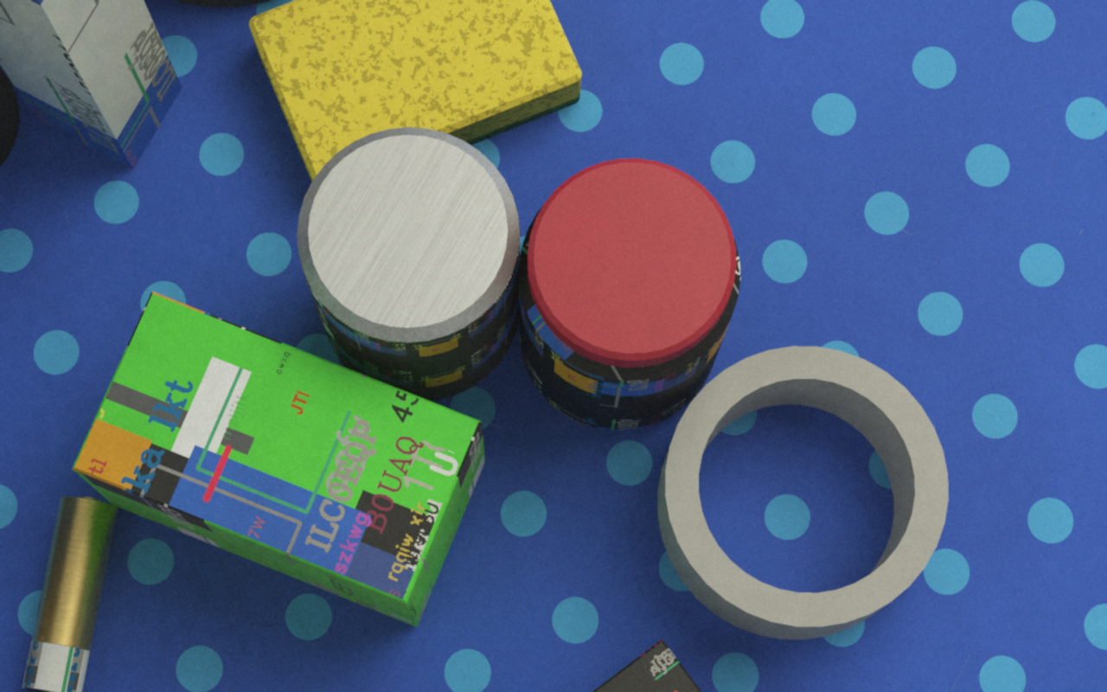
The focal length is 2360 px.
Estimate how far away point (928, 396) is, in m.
0.884
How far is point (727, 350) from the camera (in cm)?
88.7
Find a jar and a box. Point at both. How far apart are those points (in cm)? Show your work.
Jar: pixel (625, 292), depth ≈ 77.0 cm
Box: pixel (283, 458), depth ≈ 79.3 cm
Difference in the image plane ≈ 12.7 cm
Depth difference = 79.3 - 77.0 = 2.3 cm
Total distance = sqrt(difference in the image plane^2 + depth difference^2) = sqrt(12.7^2 + 2.3^2) = 12.9 cm
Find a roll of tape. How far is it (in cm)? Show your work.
Pixel: (854, 404)
Opposite edges: (753, 632), (854, 356)
Span in pixels = sqrt((854 - 753)^2 + (632 - 356)^2) = 294 px
Real span ≈ 10.5 cm
Depth = focal length * real span / span in pixels = 2360 * 10.5 / 294 = 84.3 cm
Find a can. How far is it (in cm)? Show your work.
Pixel: (413, 260)
Opposite edges: (301, 263), (518, 263)
Span in pixels = 518 - 301 = 217 px
Real span ≈ 7.2 cm
Depth = focal length * real span / span in pixels = 2360 * 7.2 / 217 = 78.3 cm
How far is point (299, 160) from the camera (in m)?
0.901
